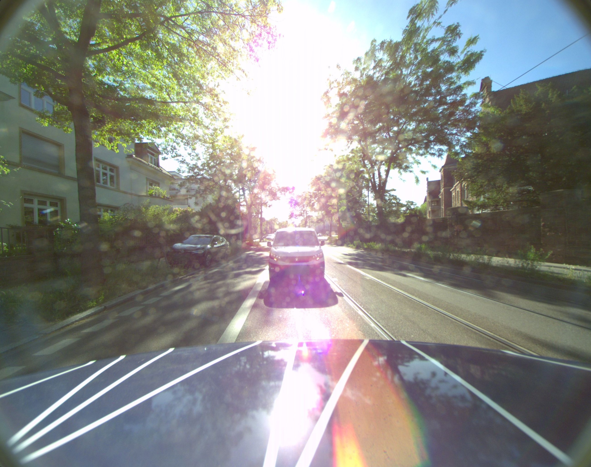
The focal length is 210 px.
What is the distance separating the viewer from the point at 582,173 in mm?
11400

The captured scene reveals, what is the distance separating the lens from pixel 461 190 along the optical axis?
138ft

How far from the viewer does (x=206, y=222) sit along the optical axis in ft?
88.3

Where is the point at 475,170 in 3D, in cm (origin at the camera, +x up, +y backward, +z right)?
(447, -1420, 1223)

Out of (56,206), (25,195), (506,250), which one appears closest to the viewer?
(506,250)

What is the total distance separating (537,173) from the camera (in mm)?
13485

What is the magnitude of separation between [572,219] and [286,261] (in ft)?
34.5

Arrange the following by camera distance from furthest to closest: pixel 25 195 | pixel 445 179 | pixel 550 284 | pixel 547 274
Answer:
pixel 445 179
pixel 25 195
pixel 547 274
pixel 550 284

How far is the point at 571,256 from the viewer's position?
757 centimetres

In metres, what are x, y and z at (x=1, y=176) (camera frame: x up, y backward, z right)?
(2.77, -9.68, -13.79)

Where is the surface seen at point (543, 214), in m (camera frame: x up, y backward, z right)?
(0.85, -8.28, 9.87)

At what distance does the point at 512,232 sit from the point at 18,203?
935 inches

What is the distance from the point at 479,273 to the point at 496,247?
4458 mm

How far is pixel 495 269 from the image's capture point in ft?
24.6

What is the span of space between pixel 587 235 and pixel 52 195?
2445 cm

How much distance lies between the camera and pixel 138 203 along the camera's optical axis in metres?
18.5

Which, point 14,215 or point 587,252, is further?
point 14,215

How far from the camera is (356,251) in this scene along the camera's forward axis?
18499 mm

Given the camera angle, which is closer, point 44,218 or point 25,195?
point 25,195

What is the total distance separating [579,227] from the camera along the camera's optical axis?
24.1 ft

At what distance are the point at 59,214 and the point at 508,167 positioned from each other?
89.1 feet

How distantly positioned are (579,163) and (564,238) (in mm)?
7231

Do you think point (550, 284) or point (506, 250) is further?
point (506, 250)
